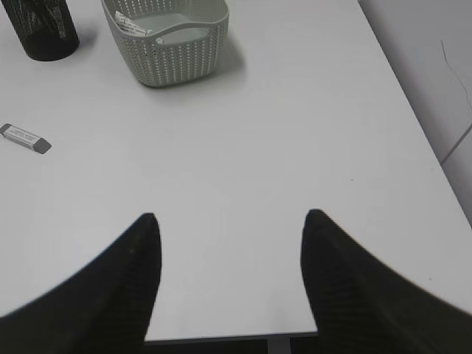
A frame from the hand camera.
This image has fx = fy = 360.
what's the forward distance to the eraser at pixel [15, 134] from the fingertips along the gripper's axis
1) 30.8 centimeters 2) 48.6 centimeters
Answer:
1)
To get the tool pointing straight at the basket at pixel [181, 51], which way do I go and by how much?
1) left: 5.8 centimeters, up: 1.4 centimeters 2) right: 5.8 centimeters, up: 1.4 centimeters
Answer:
1)
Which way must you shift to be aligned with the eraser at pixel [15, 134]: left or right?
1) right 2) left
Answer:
2)
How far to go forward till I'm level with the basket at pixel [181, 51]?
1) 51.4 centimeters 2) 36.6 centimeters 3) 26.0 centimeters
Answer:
2)
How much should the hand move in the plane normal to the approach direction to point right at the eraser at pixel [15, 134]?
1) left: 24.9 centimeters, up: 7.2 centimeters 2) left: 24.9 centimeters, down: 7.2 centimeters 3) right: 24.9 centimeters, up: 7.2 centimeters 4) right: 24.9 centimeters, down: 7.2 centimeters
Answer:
2)
